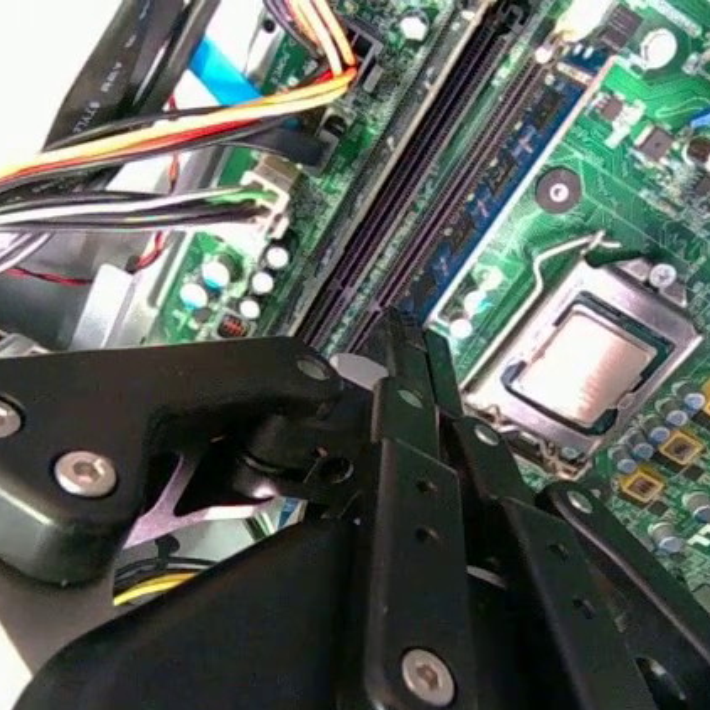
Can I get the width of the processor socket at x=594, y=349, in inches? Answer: 2.3 inches
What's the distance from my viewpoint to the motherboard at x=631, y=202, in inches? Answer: 7.0 inches
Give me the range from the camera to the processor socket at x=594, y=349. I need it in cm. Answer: 19.5 centimetres
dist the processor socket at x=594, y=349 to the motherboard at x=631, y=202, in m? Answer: 0.042 metres
